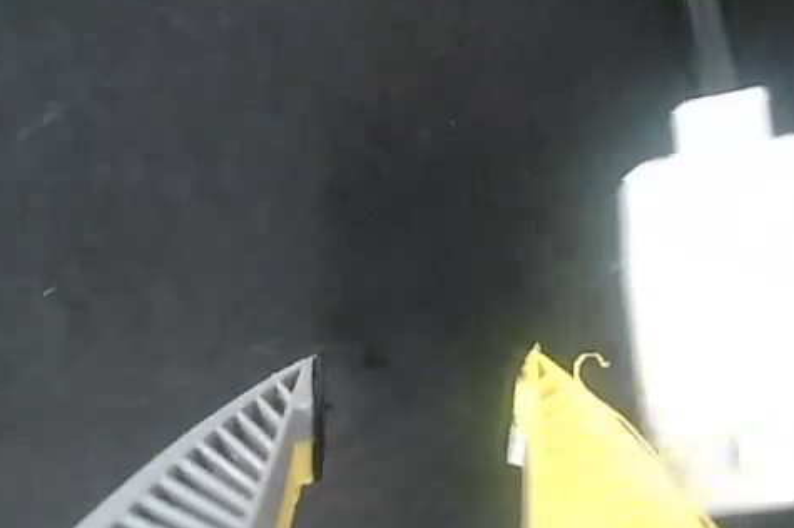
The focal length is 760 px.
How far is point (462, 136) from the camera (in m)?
0.12
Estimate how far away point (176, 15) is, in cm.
12.0
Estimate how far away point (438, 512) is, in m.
0.14
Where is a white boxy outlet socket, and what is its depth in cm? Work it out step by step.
Pixel: (754, 261)
Edge pixels: (732, 94), (779, 506)
Size in the image = √((779 − 732)² + (506 − 94)²) = 415 px
Actual size ≈ 5.2 cm
Distance from the camera = focal length × actual size ÷ size in the image = 760 × 5.2 ÷ 415 = 9.5 cm
